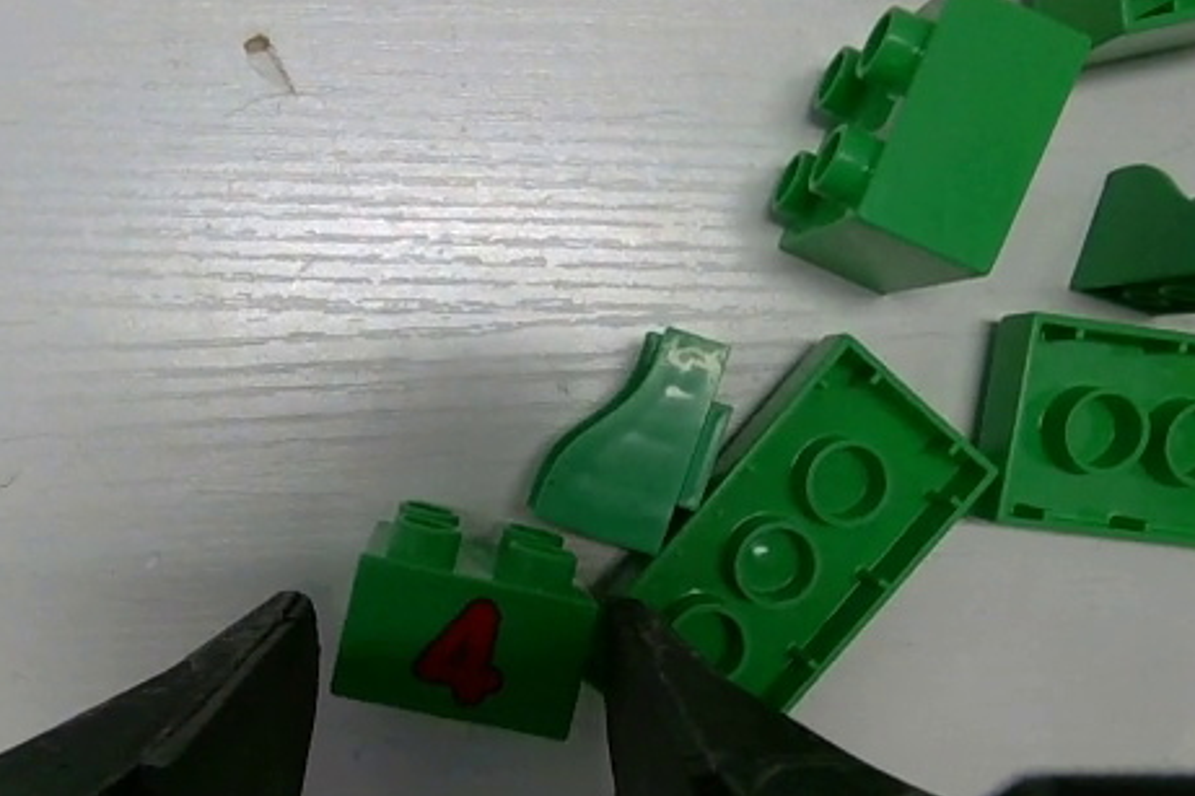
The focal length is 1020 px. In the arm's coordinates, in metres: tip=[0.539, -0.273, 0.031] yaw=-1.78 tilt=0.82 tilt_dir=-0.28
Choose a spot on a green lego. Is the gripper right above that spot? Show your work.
Green lego: pixel (942, 112)
Going straight down, the gripper lands at: (457, 619)
Error right in the picture ≈ 0.059 m
Error up in the picture ≈ 0.067 m
Picture right, in the arm's axes = (cos(yaw), sin(yaw)) = (cos(-1.78), sin(-1.78)) = (-0.208, -0.978)
Picture up, in the arm's axes = (-sin(yaw), cos(yaw)) = (0.978, -0.208)
Move = error right × picture right + error up × picture up = 0.059 × (-0.208, -0.978) + 0.067 × (0.978, -0.208) = (0.053, -0.072) m
Goal = tip + move = (0.539, -0.273) + (0.053, -0.072) = (0.592, -0.345) m
Length of the move = √(0.053² + (-0.072)²) = 0.089 m
Lined up (within 0.02 m)? 0.089 ≥ 0.02, so no
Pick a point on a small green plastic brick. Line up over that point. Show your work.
Small green plastic brick: pixel (1126, 431)
Going straight down, the gripper lands at: (457, 619)
Error right in the picture ≈ 0.101 m
Error up in the picture ≈ 0.028 m
Picture right, in the arm's axes = (cos(yaw), sin(yaw)) = (cos(-1.78), sin(-1.78)) = (-0.208, -0.978)
Picture up, in the arm's axes = (-sin(yaw), cos(yaw)) = (0.978, -0.208)
Move = error right × picture right + error up × picture up = 0.101 × (-0.208, -0.978) + 0.028 × (0.978, -0.208) = (0.006, -0.105) m
Goal = tip + move = (0.539, -0.273) + (0.006, -0.105) = (0.545, -0.378) m
Length of the move = √(0.006² + (-0.105)²) = 0.105 m
Lined up to begin with (within 0.02 m)? 0.105 ≥ 0.02, so no
